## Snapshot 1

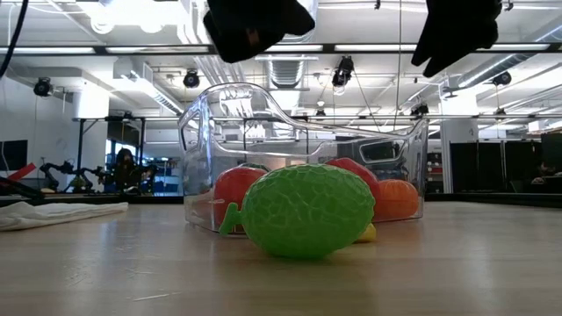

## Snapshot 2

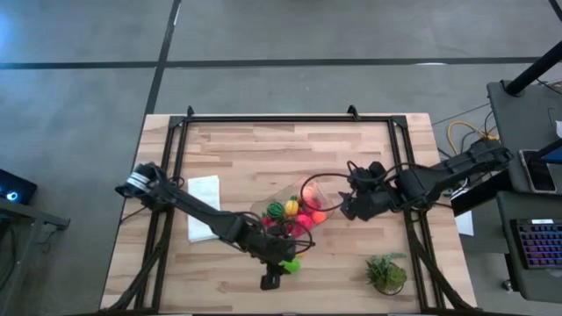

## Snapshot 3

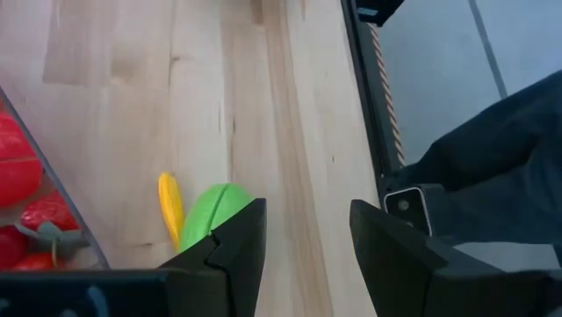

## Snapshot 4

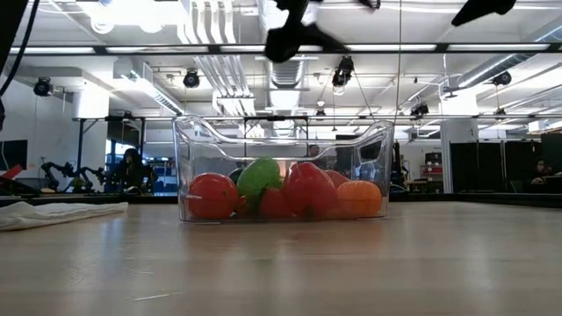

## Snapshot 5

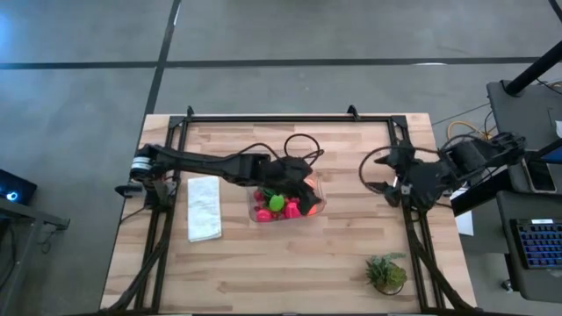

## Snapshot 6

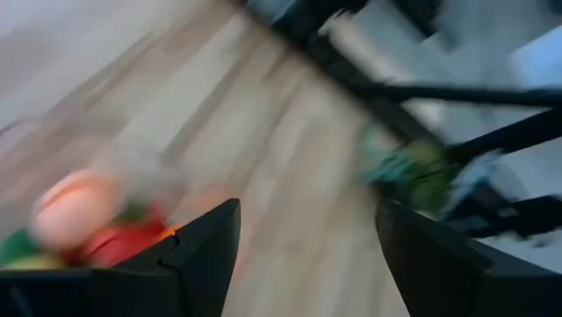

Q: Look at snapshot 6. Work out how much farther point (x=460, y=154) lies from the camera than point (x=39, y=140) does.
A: 249 millimeters.
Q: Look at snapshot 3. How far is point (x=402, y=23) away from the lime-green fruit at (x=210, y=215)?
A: 2131 millimeters.
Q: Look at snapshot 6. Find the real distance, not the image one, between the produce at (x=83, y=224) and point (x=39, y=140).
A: 101 millimeters.
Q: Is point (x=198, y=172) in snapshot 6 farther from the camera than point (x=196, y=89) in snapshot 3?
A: Yes.
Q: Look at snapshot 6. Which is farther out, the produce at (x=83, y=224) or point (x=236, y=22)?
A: Point (x=236, y=22).
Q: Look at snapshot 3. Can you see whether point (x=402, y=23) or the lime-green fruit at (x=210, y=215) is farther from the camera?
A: Point (x=402, y=23).
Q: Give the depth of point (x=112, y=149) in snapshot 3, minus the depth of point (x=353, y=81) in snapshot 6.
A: -247 millimeters.
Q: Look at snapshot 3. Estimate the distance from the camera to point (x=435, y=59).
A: 1867 millimeters.
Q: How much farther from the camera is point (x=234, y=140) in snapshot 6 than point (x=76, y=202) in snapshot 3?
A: 144 millimeters.
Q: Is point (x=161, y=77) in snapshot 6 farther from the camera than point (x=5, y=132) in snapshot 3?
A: Yes.
